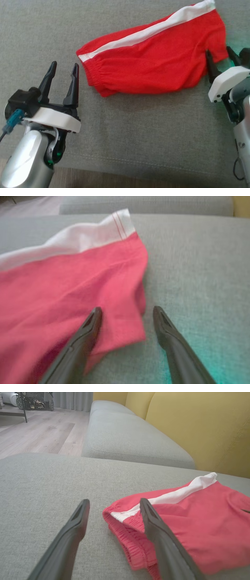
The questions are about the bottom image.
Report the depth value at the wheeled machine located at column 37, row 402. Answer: approximately 2.36 metres
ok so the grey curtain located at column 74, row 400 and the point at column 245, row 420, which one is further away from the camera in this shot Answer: the grey curtain located at column 74, row 400
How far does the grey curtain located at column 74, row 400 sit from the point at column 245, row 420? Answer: approximately 3.51 metres
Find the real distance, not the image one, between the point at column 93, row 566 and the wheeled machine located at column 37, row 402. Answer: approximately 3.29 metres
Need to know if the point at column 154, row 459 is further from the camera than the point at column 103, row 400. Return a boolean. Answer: false
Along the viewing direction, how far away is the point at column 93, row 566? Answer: approximately 0.14 metres
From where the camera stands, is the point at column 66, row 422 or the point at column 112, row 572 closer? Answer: the point at column 112, row 572
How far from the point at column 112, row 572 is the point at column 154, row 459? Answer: approximately 0.52 metres
